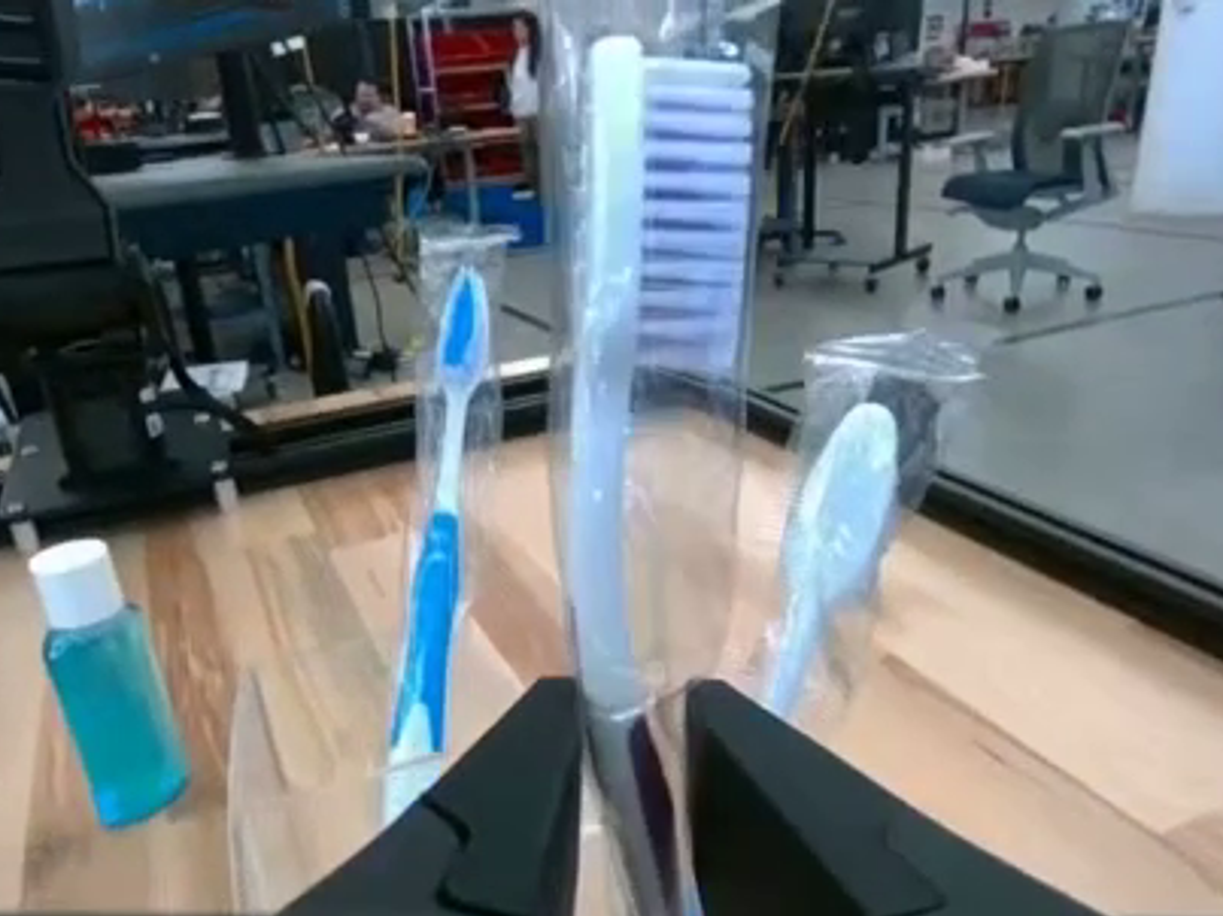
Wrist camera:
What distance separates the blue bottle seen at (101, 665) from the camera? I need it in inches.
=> It's roughly 11.8 inches from the lens.
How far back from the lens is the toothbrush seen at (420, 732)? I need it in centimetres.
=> Depth: 23.8 centimetres.
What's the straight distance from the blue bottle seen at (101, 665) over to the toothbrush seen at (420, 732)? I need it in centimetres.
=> I get 12.2 centimetres.
